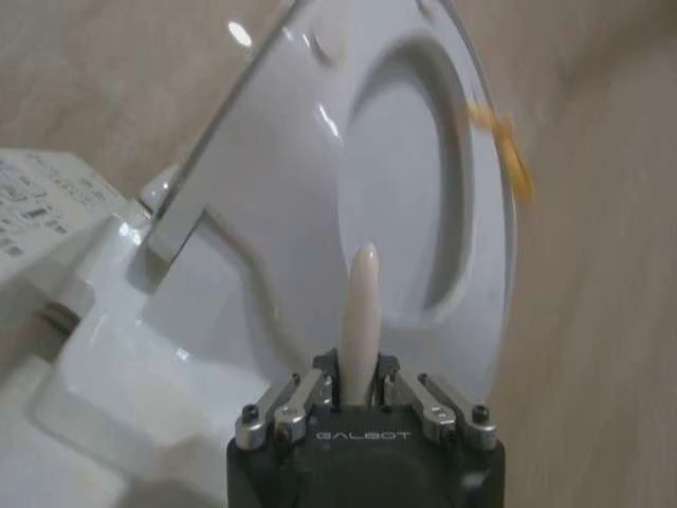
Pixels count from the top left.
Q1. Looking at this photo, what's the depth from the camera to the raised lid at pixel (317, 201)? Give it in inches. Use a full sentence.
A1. The estimated depth of the raised lid at pixel (317, 201) from the camera is 12.8in.

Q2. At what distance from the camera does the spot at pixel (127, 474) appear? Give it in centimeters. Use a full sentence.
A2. The distance between the lens and the spot at pixel (127, 474) is 24.2cm.

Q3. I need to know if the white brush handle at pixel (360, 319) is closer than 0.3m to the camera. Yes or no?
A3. yes

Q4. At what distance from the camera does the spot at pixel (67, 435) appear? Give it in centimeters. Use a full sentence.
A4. The spot at pixel (67, 435) appears at a camera distance of 22.6cm.

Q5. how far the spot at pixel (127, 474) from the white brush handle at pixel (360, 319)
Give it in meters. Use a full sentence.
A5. The direct distance between the spot at pixel (127, 474) and the white brush handle at pixel (360, 319) works out to 0.198m.

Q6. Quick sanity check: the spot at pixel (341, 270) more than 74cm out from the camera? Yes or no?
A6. no

